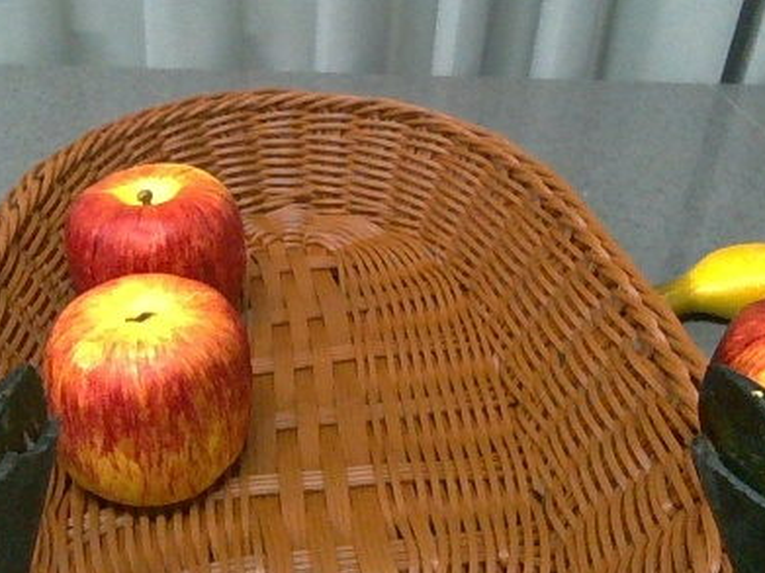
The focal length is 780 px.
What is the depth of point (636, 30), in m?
0.670
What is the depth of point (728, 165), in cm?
51.7
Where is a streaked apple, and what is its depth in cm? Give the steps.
Pixel: (147, 352)
Edges: (146, 274), (146, 505)
Size in pixels = 505 − 274 = 231 px
Real size ≈ 7.3 cm
Depth = focal length × real size / size in pixels = 780 × 7.3 / 231 = 24.6 cm
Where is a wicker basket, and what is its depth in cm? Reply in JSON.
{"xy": [460, 489], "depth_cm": 26.5}
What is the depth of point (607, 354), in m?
0.270
